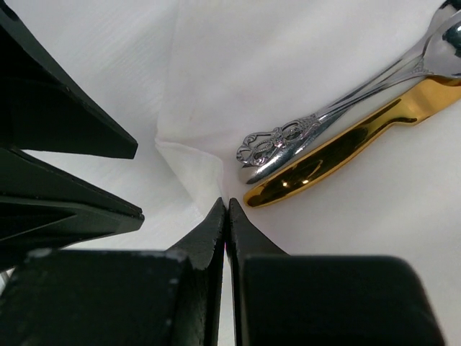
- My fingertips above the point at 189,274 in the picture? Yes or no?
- Yes
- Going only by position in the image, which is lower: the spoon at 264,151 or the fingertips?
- The fingertips
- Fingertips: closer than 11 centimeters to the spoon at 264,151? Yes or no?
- Yes
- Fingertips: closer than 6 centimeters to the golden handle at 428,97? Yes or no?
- No
